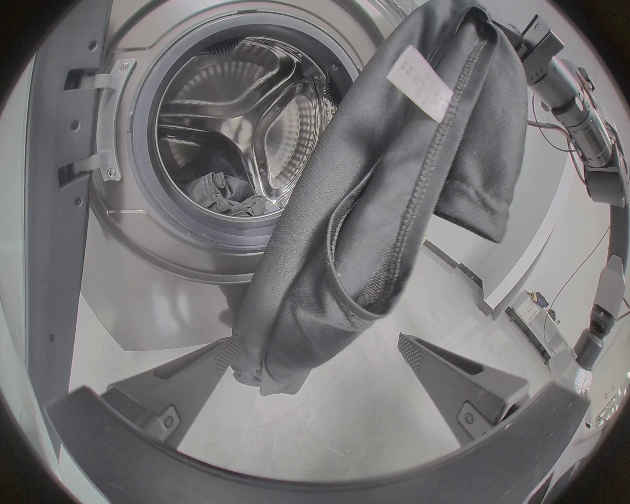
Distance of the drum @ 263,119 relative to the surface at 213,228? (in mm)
338 mm
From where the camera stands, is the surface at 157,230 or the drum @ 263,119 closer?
the surface at 157,230
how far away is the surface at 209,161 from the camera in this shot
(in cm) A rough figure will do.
37 cm
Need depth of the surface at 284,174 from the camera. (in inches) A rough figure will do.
20 in
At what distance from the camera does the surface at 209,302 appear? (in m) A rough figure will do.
0.27 m
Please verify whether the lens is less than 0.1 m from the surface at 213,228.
no
